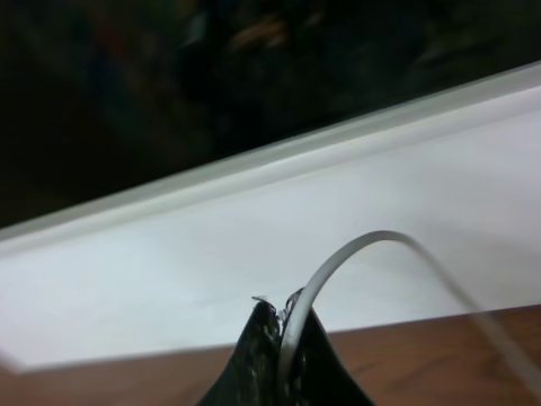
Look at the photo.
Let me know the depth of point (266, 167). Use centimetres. 46.8cm
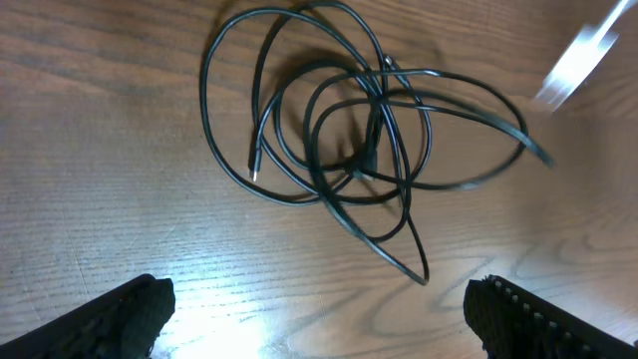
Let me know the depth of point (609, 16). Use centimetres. 43.4cm
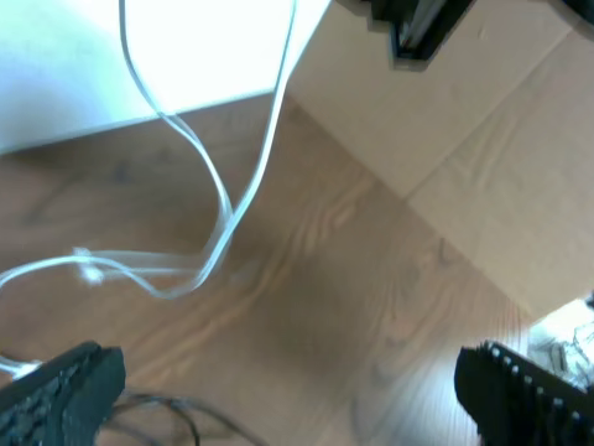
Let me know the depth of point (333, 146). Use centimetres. 96.1cm
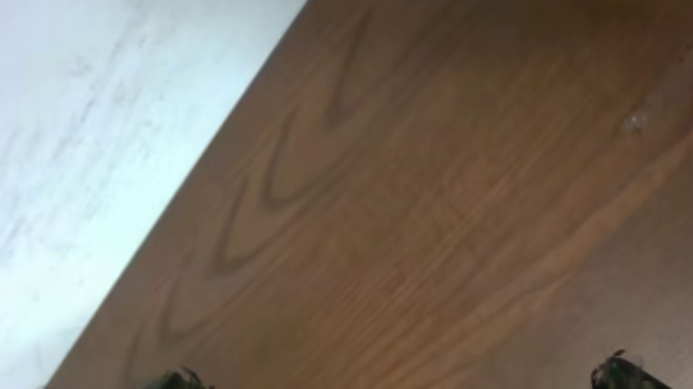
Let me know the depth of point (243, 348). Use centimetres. 53.3cm
